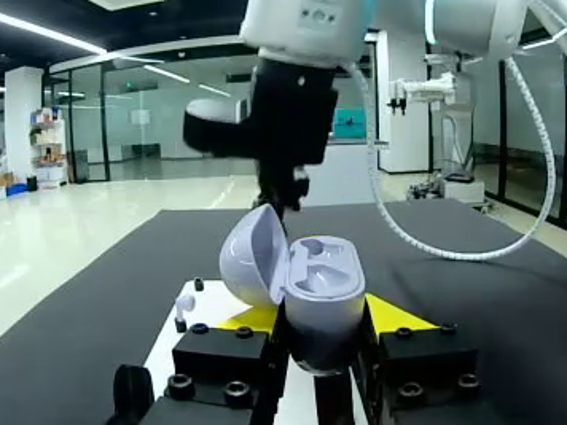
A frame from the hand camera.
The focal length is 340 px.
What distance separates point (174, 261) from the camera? The z-distance from the camera to point (174, 261) is 468mm.
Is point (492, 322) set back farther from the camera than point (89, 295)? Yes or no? No.
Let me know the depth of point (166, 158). In this image, the depth of point (166, 158) is roughly 4803mm.
